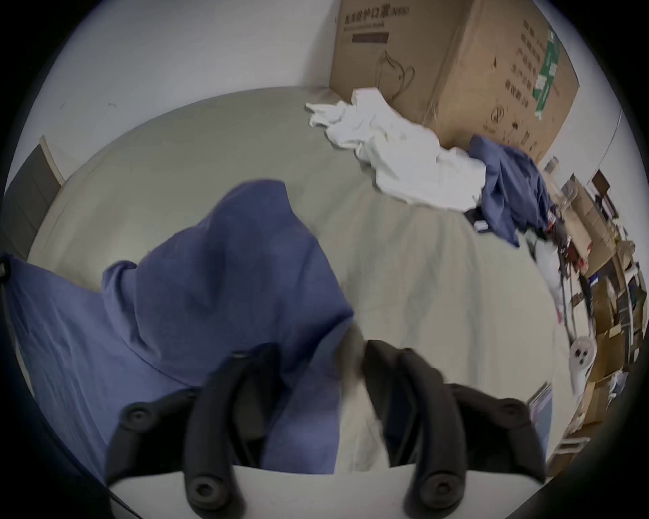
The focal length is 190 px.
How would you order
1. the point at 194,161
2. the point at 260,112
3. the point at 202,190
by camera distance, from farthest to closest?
the point at 260,112 → the point at 194,161 → the point at 202,190

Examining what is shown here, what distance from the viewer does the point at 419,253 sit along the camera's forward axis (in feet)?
0.54

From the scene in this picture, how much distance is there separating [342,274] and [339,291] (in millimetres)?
20

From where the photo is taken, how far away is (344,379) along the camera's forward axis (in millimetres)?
109

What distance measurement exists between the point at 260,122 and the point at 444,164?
32.4 cm

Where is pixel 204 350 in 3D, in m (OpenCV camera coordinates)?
(-0.077, 0.058, 0.099)

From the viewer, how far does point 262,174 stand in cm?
20.5

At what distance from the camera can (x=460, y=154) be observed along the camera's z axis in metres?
0.21

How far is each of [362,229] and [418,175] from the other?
0.10 m

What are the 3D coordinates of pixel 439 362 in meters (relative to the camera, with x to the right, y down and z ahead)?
(0.088, 0.079, 0.118)

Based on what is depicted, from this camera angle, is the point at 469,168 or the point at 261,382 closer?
the point at 261,382

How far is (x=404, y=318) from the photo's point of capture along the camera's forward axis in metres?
0.13

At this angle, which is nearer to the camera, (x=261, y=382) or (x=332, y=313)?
(x=261, y=382)

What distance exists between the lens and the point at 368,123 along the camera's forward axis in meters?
0.24

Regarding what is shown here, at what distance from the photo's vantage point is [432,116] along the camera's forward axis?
0.689ft

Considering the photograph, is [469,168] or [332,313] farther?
[469,168]

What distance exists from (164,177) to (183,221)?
0.12 meters

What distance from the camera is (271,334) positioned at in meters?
0.12

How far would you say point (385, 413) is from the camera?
7.5 cm

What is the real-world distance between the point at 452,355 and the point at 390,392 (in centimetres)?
8.7

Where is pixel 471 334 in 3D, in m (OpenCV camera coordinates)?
(0.130, 0.066, 0.130)

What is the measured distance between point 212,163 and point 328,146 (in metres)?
0.17

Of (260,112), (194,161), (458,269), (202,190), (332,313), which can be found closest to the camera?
(332,313)
